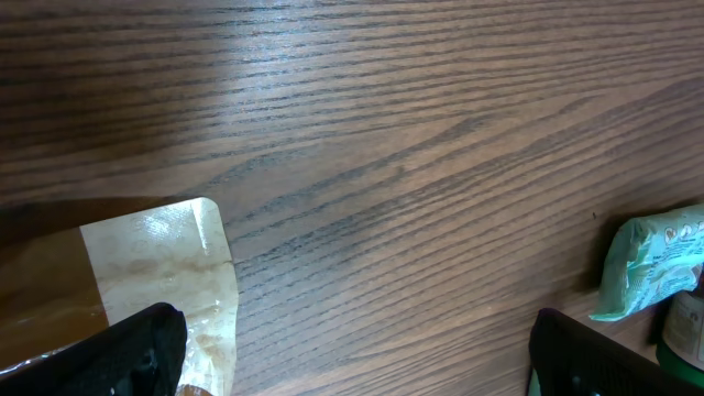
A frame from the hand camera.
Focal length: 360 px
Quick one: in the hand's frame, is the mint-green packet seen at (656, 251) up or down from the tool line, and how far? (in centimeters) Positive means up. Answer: -5.7
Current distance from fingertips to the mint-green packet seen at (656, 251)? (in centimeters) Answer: 23.4
